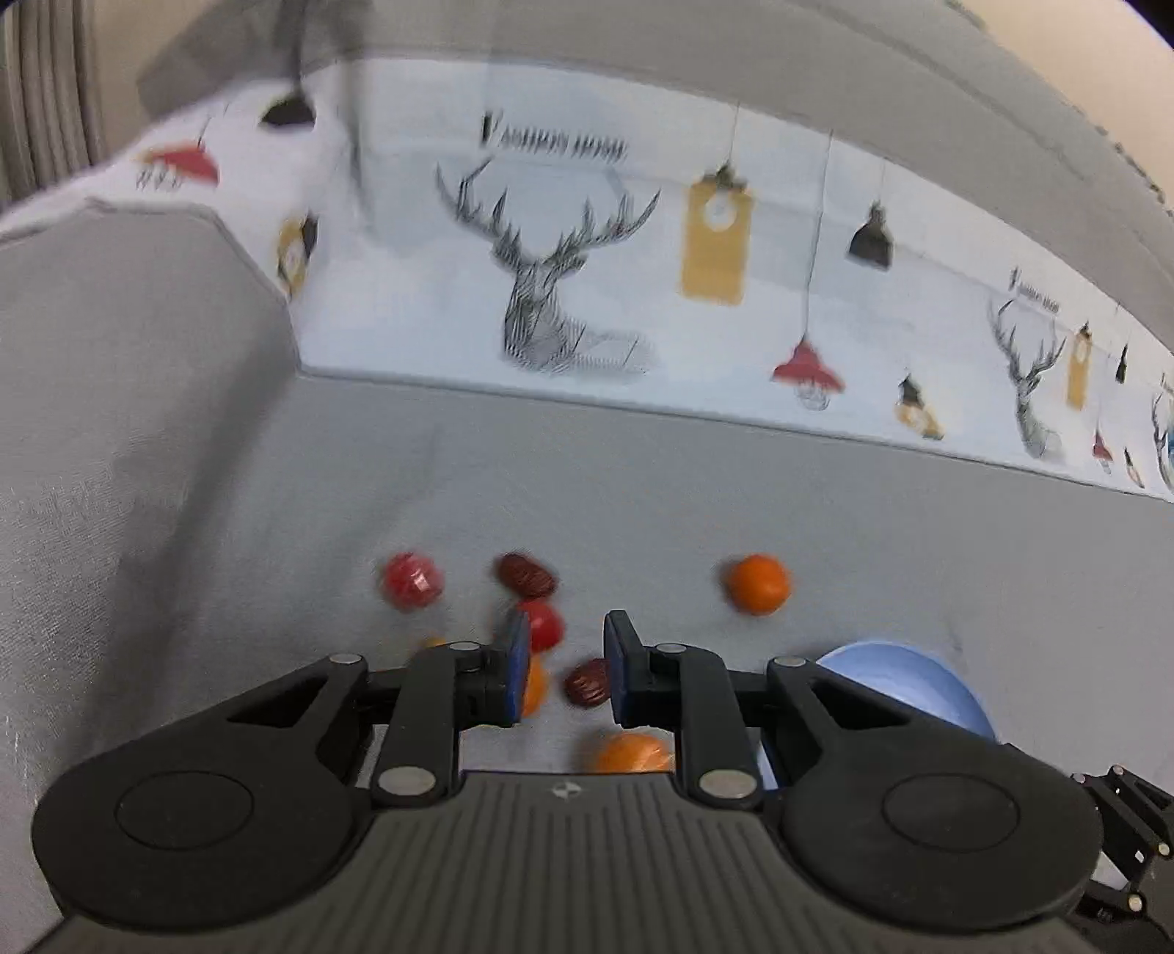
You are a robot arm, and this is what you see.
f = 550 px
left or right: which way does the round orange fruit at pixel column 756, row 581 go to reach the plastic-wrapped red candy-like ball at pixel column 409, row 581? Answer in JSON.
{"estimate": "left"}
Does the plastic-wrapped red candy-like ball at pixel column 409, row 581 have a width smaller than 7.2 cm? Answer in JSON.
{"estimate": true}
